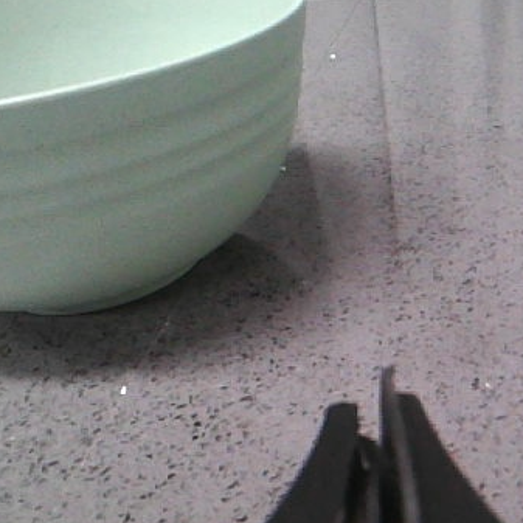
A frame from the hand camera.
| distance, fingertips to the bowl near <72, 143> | 0.134 meters |
